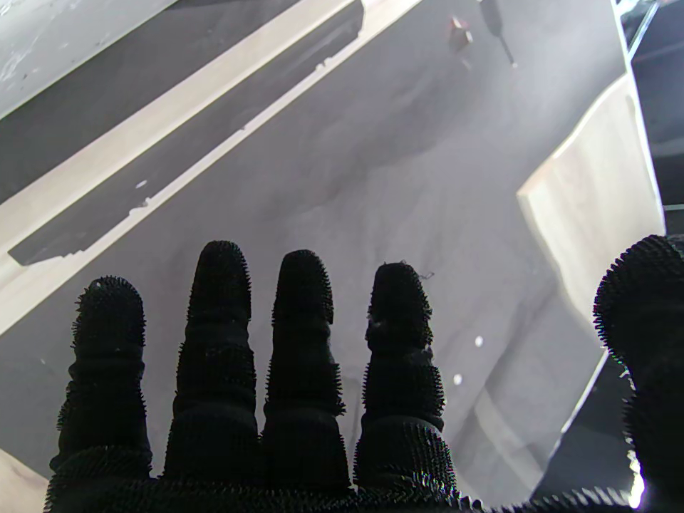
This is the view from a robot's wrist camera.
Query: the depth at pixel 676,50, in cm?
Result: 312.9
Query: Is pixel 16,420 further away from the camera than pixel 48,48? Answer yes or no.
Result: Yes.
Query: Which of pixel 24,243 and pixel 221,80 is at the front, depth-wise?
Result: pixel 24,243
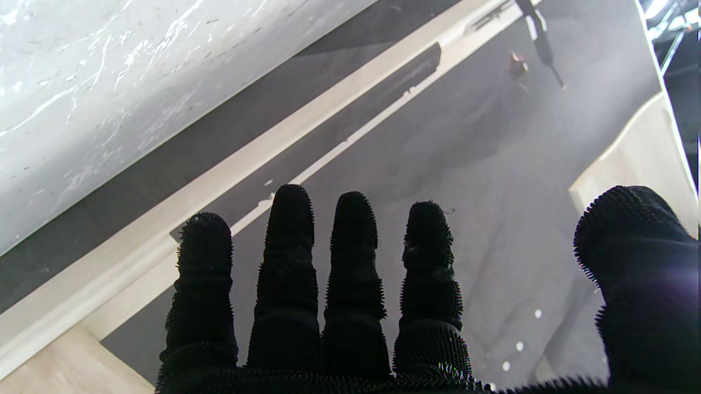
Query: the depth at pixel 467,63, in cm?
Result: 62.7
Query: Is pixel 187,196 further away from the camera than pixel 603,165? Answer yes or no.
Result: No.
Query: Which of pixel 173,78 and pixel 264,113 is at the front, depth-wise?
Result: pixel 173,78
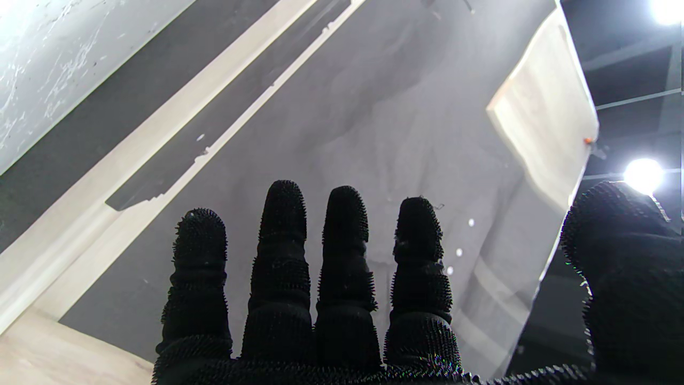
Query: the depth at pixel 250,251, in cm?
Result: 49.6
Query: Is pixel 14,90 further away from the camera than pixel 32,152? Answer yes or no.
Result: No.
Query: Which of pixel 426,77 and pixel 137,284 is at the front, depth-wise?
Result: pixel 137,284
